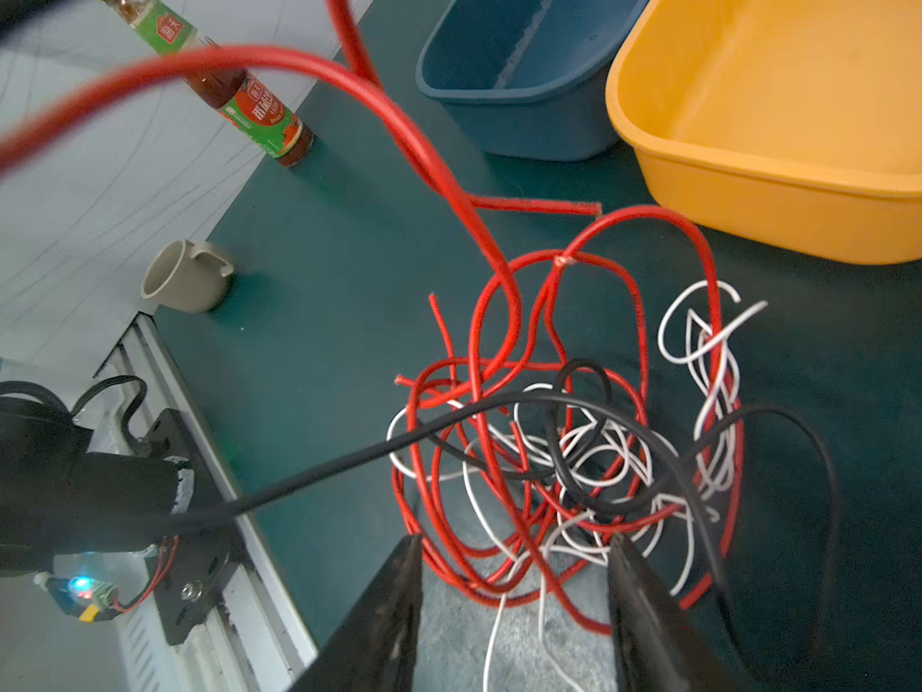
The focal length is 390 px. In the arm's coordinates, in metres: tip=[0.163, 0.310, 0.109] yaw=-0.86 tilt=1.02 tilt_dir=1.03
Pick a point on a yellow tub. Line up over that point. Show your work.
Yellow tub: pixel (834, 128)
Going straight down, the gripper lands at: (605, 558)
Error right in the picture ≈ 0.137 m
Error up in the picture ≈ 0.181 m
Picture right, in the arm's axes = (cos(yaw), sin(yaw)) = (cos(-0.86), sin(-0.86)) = (0.652, -0.758)
Picture up, in the arm's axes = (-sin(yaw), cos(yaw)) = (0.758, 0.652)
Move = error right × picture right + error up × picture up = 0.137 × (0.652, -0.758) + 0.181 × (0.758, 0.652) = (0.227, 0.014) m
Goal = tip + move = (0.163, 0.310) + (0.227, 0.014) = (0.390, 0.324) m
Length of the move = √(0.227² + 0.014²) = 0.227 m
Lined up already (within 0.02 m)? 0.227 ≥ 0.02, so no
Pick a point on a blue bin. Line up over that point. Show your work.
Blue bin: pixel (515, 61)
Going straight down, the gripper lands at: (605, 558)
Error right in the picture ≈ -0.035 m
Error up in the picture ≈ 0.353 m
Picture right, in the arm's axes = (cos(yaw), sin(yaw)) = (cos(-0.86), sin(-0.86)) = (0.652, -0.758)
Picture up, in the arm's axes = (-sin(yaw), cos(yaw)) = (0.758, 0.652)
Move = error right × picture right + error up × picture up = -0.035 × (0.652, -0.758) + 0.353 × (0.758, 0.652) = (0.245, 0.257) m
Goal = tip + move = (0.163, 0.310) + (0.245, 0.257) = (0.408, 0.567) m
Length of the move = √(0.245² + 0.257²) = 0.355 m
Lined up already (within 0.02 m)? 0.355 ≥ 0.02, so no
